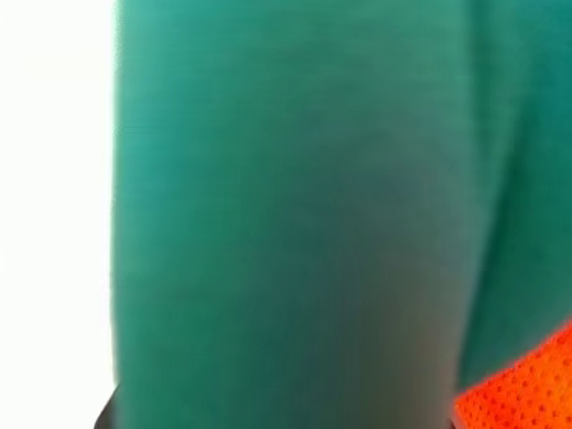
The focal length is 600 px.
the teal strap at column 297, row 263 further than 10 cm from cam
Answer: No
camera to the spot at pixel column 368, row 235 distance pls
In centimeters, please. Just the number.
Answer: 6.2
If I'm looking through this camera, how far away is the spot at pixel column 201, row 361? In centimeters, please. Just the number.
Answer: 6.0
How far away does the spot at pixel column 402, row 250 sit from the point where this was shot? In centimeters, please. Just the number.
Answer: 6.3
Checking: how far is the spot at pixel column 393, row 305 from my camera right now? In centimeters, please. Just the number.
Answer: 6.4
